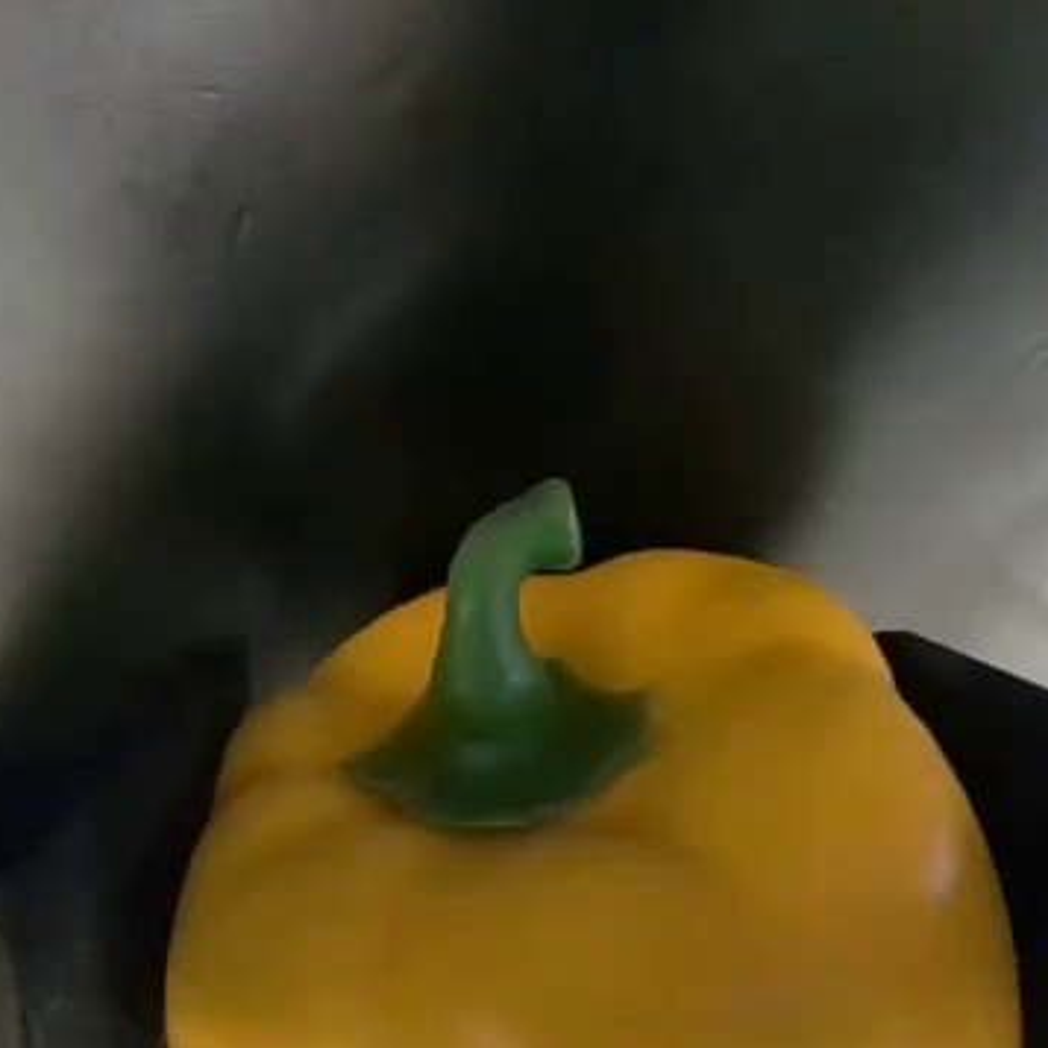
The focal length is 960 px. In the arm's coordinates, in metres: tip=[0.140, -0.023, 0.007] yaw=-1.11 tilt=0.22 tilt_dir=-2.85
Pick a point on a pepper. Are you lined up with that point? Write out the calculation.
Pepper: at (617, 849)
Where the gripper would land: (580, 594)
Error right in the image: about 0.000 m
Error up in the image: about 0.018 m (as if seen from straight overhead; perspective puts the point's pixel below the landing spot)
Image right, in the arm's axes = (cos(yaw), sin(yaw)) = (cos(-1.11), sin(-1.11)) = (0.445, -0.896)
Image up, in the arm's axes = (-sin(yaw), cos(yaw)) = (0.896, 0.445)
Move = error right * image right + error up * image up = 0.000 * (0.445, -0.896) + 0.018 * (0.896, 0.445) = (0.016, 0.008) m
New position = tip + move = (0.140, -0.023) + (0.016, 0.008) = (0.156, -0.015) m
Length of the move = sqrt(0.016^2 + 0.008^2) = 0.018 m
Lined up (within 0.02 m)? 0.018 < 0.02, so yes
